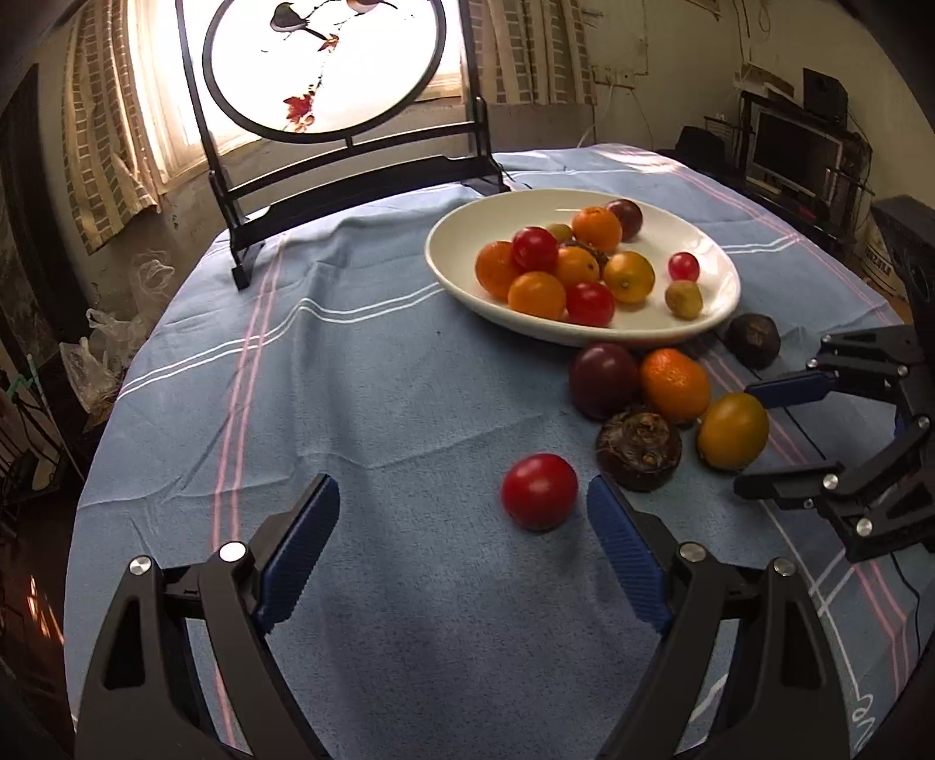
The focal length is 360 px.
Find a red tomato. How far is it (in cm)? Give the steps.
Position in the image: (538, 491)
Opposite edges: (512, 520), (569, 463)
Size in the image = √((569 - 512)² + (520 - 463)²) = 81 px
Real size ≈ 3.2 cm
Depth = focal length · real size / size in the image = 360 · 3.2 / 81 = 14.2 cm
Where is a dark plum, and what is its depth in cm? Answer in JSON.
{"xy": [603, 380], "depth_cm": 16.3}
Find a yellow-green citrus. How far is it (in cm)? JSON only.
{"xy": [733, 429], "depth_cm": 12.7}
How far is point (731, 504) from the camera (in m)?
0.130
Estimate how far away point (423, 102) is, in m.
0.846
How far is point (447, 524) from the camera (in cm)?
14.8
